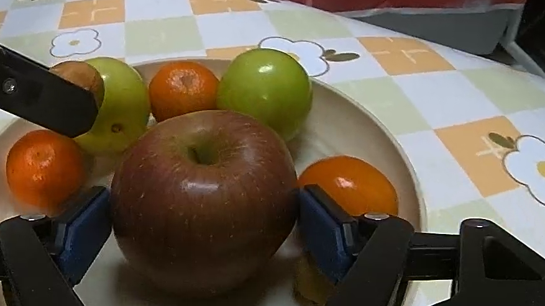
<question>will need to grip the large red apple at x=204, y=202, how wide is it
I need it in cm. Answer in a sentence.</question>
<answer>It measures about 5 cm.</answer>
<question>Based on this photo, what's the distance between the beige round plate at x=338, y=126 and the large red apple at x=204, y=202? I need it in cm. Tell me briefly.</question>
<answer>approx 12 cm</answer>
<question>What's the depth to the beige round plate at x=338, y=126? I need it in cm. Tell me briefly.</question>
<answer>Close to 22 cm.</answer>
